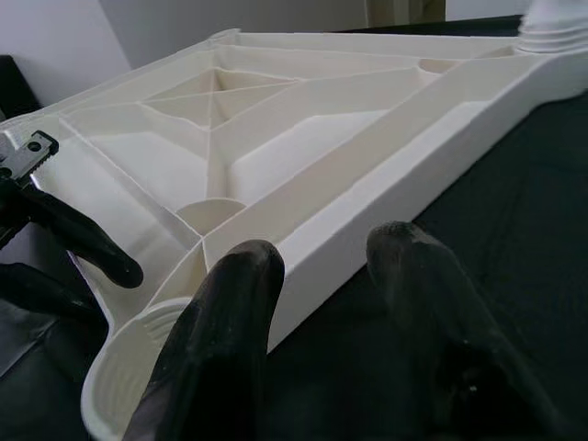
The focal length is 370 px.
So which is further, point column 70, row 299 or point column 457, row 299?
point column 70, row 299
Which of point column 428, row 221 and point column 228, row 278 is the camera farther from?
point column 428, row 221
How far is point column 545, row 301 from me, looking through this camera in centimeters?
15.0 centimetres
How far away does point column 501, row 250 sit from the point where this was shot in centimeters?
17.6 centimetres
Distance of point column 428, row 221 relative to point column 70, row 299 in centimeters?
18.9 centimetres
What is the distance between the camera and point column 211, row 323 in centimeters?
6.2 centimetres
